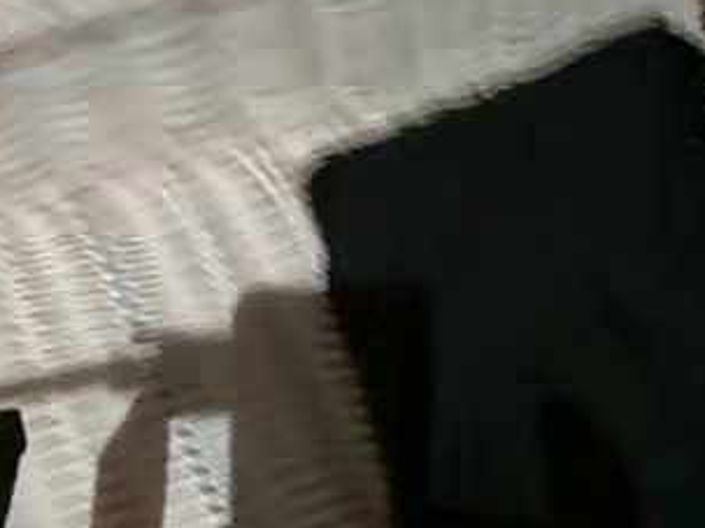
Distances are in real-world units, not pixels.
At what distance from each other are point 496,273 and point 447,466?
5.0 cm

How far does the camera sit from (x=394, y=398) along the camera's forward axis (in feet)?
0.747

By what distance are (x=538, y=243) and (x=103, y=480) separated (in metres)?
0.124

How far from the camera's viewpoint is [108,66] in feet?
0.677

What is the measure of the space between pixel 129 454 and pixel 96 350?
0.091 ft

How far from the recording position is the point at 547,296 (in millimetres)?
229

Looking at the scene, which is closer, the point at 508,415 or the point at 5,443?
the point at 5,443

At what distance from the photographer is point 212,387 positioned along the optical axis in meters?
0.230

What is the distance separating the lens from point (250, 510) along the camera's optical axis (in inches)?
8.82

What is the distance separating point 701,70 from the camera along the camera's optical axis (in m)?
0.250

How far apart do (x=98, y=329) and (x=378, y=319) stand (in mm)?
71

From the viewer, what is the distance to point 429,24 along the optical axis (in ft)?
0.759

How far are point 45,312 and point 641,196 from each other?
153 millimetres

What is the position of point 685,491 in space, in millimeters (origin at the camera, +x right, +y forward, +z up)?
(79, 217, -55)

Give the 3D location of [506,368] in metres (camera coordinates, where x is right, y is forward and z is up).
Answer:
(0.037, 0.225, -0.026)

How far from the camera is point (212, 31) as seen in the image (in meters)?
0.210

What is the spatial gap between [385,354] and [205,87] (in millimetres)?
79

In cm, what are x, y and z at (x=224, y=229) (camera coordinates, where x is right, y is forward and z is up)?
(-3.4, 24.0, 0.9)

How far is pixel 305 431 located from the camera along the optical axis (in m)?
0.231

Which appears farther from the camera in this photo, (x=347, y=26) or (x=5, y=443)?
(x=347, y=26)
